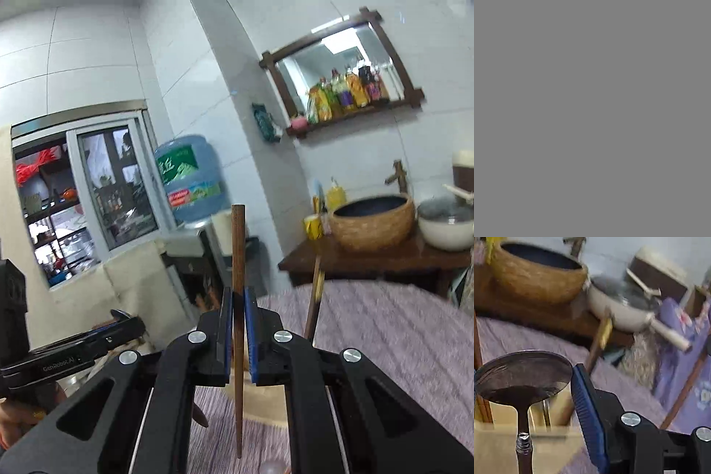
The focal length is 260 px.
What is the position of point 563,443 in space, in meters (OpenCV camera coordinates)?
(-0.028, 0.098, 0.276)

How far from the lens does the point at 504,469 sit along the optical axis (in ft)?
0.934

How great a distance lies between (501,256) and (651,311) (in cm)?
56.0

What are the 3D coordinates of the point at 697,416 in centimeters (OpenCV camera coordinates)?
(45.9, 27.1, 102.9)

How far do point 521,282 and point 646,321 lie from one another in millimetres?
452

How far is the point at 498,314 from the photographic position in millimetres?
795

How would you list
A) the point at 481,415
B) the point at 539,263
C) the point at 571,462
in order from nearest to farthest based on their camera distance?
1. the point at 481,415
2. the point at 571,462
3. the point at 539,263

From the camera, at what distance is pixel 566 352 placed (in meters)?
0.686

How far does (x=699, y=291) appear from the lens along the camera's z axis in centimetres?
134.8

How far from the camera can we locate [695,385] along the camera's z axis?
3.530ft

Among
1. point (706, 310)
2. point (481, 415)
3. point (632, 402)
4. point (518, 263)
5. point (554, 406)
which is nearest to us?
point (481, 415)

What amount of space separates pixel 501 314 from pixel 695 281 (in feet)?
3.641

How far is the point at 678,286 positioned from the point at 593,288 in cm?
43.9

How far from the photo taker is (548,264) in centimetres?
103.9

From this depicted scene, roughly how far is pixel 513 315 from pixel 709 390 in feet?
2.961

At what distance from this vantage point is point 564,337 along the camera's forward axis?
91.2 centimetres

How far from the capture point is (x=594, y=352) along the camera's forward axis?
31.9 cm

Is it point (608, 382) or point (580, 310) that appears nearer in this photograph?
point (608, 382)

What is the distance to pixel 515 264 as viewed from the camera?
763mm

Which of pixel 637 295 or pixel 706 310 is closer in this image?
pixel 637 295

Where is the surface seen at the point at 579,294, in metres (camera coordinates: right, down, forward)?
(-0.055, -0.264, 1.103)

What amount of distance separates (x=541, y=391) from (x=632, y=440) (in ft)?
0.177

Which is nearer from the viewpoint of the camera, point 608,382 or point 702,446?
point 702,446
